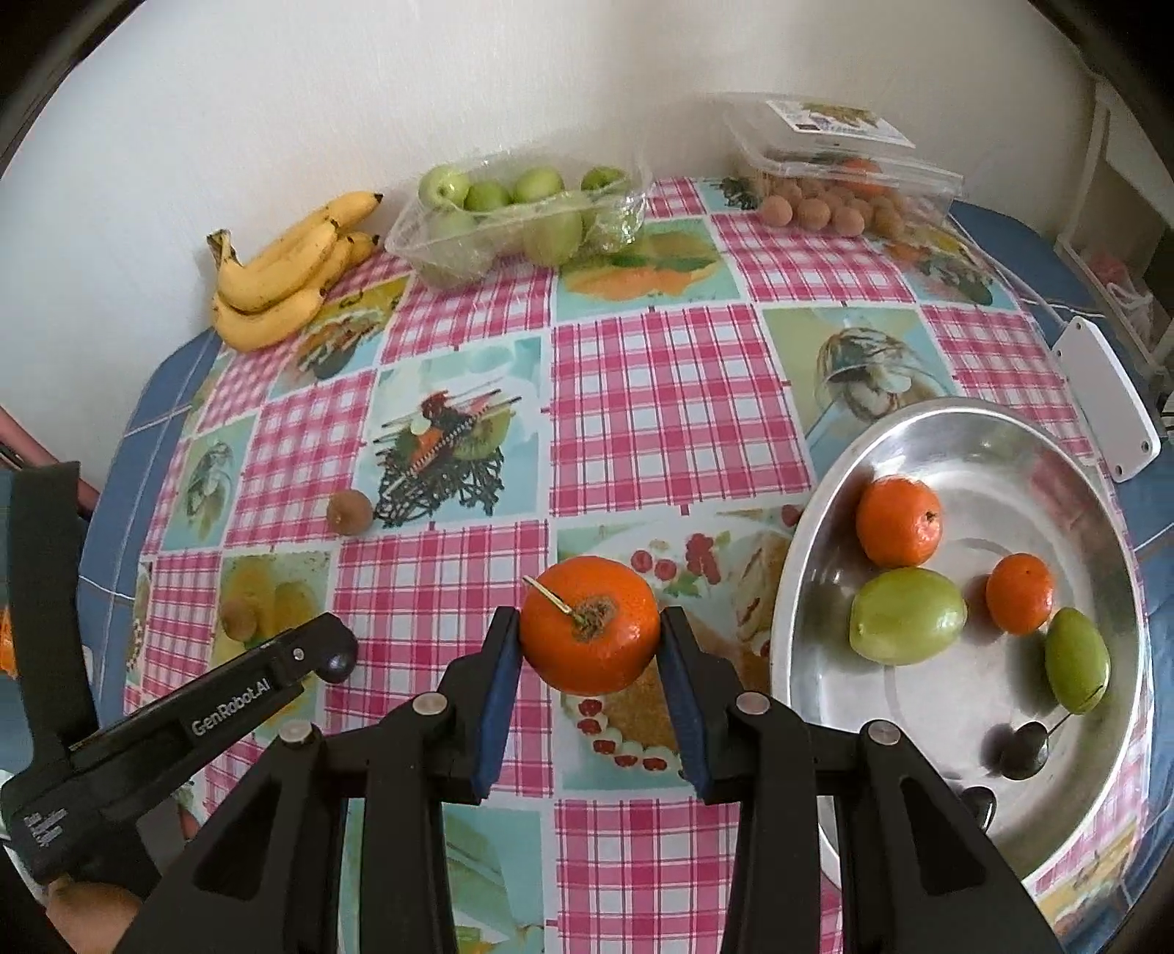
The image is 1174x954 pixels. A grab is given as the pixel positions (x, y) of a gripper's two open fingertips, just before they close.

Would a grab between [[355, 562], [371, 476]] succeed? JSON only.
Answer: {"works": true}

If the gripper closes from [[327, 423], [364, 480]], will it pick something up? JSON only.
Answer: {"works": false, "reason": "misses"}

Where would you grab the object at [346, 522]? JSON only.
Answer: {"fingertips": [[336, 554], [379, 481]]}

